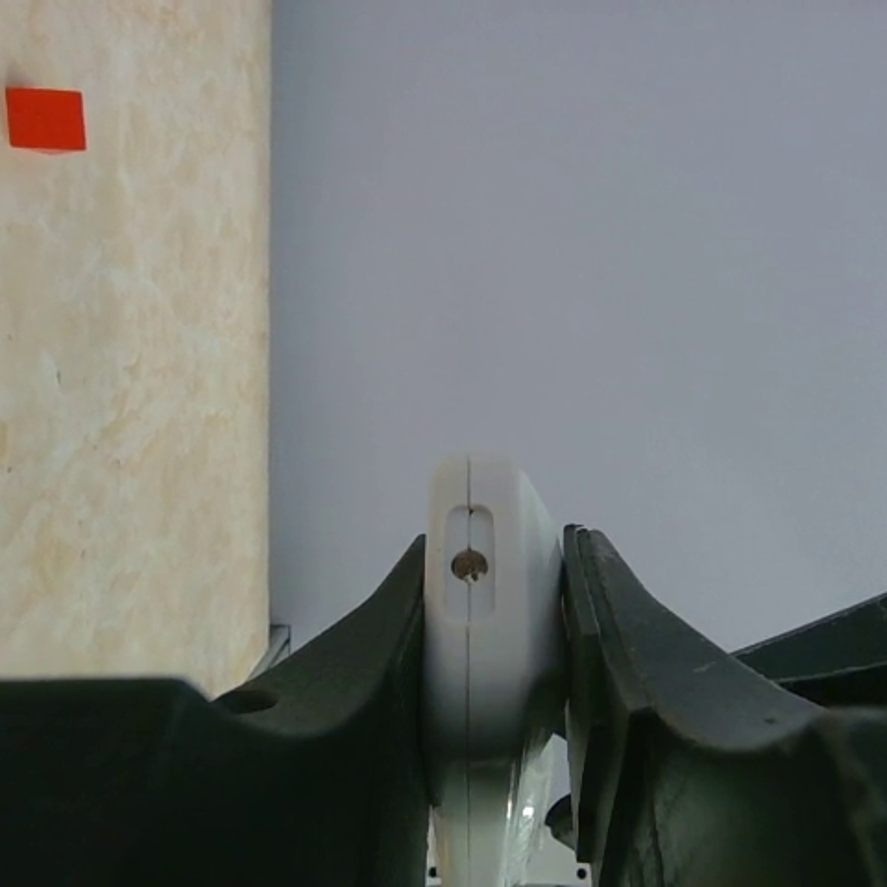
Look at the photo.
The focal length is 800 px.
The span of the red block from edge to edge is 35 mm.
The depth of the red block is 356 mm.
